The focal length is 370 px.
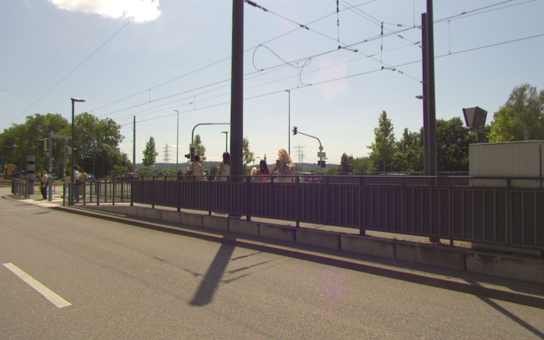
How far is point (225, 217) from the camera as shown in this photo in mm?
8932

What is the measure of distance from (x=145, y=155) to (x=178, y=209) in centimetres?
6342

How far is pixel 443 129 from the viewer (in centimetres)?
6002

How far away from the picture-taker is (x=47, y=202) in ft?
66.2

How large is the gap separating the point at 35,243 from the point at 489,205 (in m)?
8.85

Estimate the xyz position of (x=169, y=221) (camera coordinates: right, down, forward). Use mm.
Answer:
(-2746, 1343, 10004)

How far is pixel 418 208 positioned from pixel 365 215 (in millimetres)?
869

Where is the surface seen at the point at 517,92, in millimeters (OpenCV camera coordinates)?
(36016, -11144, 52332)

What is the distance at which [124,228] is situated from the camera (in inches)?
399

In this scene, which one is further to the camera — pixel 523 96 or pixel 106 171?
pixel 106 171

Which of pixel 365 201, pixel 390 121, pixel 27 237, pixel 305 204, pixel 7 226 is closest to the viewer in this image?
pixel 365 201

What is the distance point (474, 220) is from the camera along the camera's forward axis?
4.76 m

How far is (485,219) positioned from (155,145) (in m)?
70.9

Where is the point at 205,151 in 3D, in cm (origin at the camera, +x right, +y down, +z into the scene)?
(-1132, -307, 6346)

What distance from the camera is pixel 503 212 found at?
451 centimetres

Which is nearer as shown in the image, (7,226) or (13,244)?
(13,244)

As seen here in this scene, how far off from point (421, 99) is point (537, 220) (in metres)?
13.7

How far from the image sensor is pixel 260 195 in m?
7.70

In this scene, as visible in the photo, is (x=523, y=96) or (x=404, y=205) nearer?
(x=404, y=205)

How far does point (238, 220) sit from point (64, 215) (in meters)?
9.20

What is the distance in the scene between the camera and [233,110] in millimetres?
8920

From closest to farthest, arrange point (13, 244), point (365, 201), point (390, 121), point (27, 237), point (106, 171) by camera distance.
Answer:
point (365, 201) → point (13, 244) → point (27, 237) → point (390, 121) → point (106, 171)

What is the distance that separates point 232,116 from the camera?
352 inches
